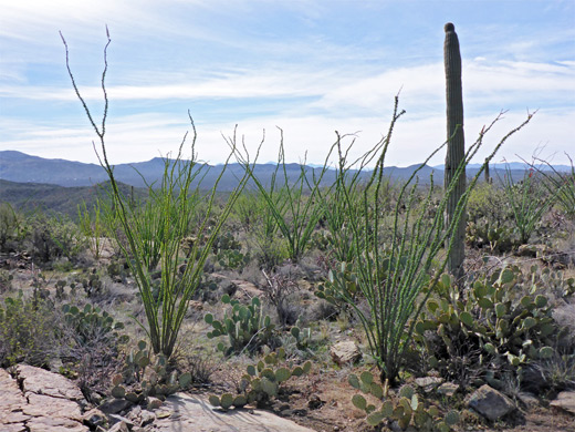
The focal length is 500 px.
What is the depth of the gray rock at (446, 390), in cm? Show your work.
Endpoints: (437, 388), (458, 388)
True size: about 12.0 cm
Size in the image = 458 - 437 = 21 px
Distance = focal length * true size / size in the image = 500 * 12.0 / 21 = 285.7 cm
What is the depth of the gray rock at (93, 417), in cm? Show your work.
Endpoints: (83, 419), (107, 419)
True size: about 12.4 cm
Size in the image = 107 - 83 = 24 px
Distance = focal length * true size / size in the image = 500 * 12.4 / 24 = 258.3 cm
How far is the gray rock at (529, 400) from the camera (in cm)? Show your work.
Endpoints: (518, 392), (537, 407)
True size: about 13.0 cm
Size in the image = sqrt((537 - 518)^2 + (407 - 392)^2) = 24 px
Distance = focal length * true size / size in the image = 500 * 13.0 / 24 = 270.8 cm
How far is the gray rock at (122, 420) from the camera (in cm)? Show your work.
Endpoints: (108, 415), (133, 426)
True size: about 13.5 cm
Size in the image = sqrt((133 - 108)^2 + (426 - 415)^2) = 27 px
Distance = focal length * true size / size in the image = 500 * 13.5 / 27 = 250.0 cm
